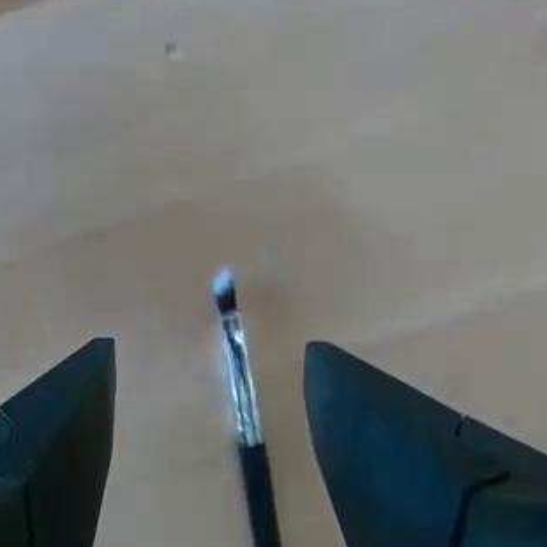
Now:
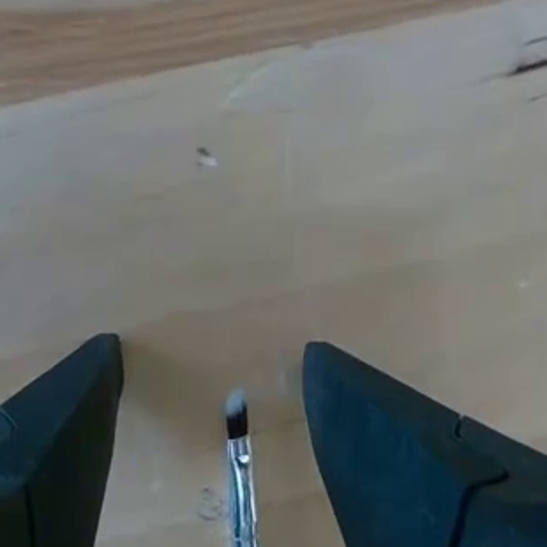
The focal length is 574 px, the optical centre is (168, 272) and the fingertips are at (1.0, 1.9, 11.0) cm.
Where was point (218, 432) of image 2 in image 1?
[209, 311]
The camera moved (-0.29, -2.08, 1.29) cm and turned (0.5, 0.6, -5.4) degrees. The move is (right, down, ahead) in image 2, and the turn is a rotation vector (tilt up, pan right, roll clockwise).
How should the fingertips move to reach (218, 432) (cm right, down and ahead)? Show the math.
Match in image 1: (209, 311)
Lens distortion: small
Corrected for the turn = (209, 311) rotated by (-0.5, -0.6, 5.4) degrees = (199, 319)
Parallax in y = 319 − 432 = -113 px
Pixels from centre = 319 − 272 = 47 px
Depth = (focal length × move down − pixels from centre × move ahead) ÷ parallax = (574 × (-2.08) − 47 × 1.29) ÷ (-113) = (-1193.92 − 60.63) ÷ (-113) = -1254.55 ÷ (-113) = 11.1 cm
Right of the camera = (x − centre x) × depth ÷ focal length = (218 − 168) × 11.1 ÷ 574 = 1.0 cm
Down from the camera = (y − centre y) × depth ÷ focal length = (432 − 272) × 11.1 ÷ 574 = 3.1 cm
Offset = (right, down, depth) − fingertips = (1.0, 3.1, 11.1) − (1.0, 1.9, 11.0) = (0.0, 1.2, 0.1) cm
Between the fingers? maybe
